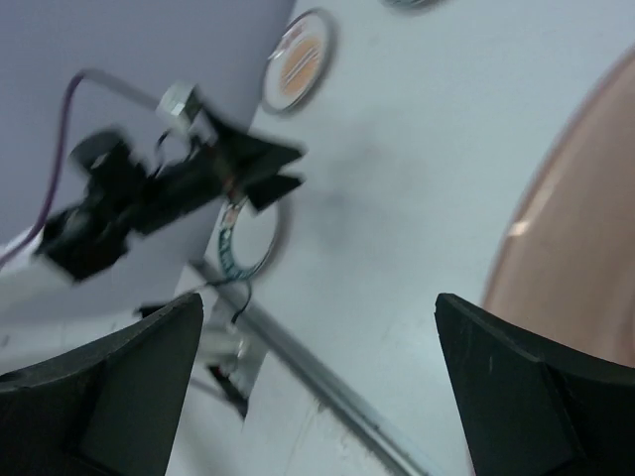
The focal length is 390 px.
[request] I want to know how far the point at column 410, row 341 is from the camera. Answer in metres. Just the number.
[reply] 0.421
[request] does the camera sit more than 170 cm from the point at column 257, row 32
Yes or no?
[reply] No.
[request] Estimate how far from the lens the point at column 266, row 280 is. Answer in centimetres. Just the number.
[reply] 64.8
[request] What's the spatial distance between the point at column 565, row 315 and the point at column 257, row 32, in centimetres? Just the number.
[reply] 80.3
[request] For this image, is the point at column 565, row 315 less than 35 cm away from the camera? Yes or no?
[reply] Yes.
